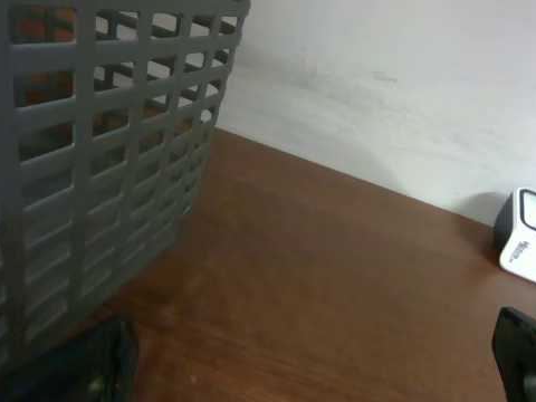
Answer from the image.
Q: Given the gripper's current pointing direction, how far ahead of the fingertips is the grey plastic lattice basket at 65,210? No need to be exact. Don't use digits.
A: Nine centimetres
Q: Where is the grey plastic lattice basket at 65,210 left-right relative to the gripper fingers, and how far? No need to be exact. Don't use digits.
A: Left: thirteen centimetres
